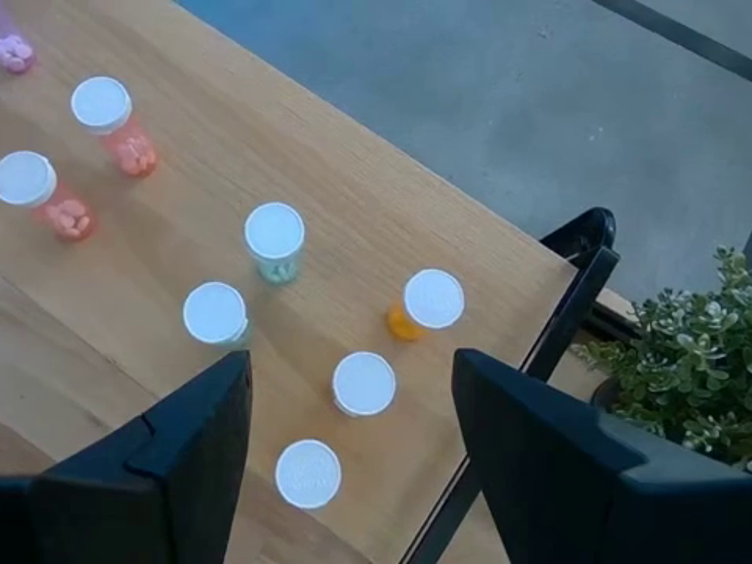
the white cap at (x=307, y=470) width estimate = 2.6cm
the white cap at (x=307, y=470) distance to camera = 20.4cm
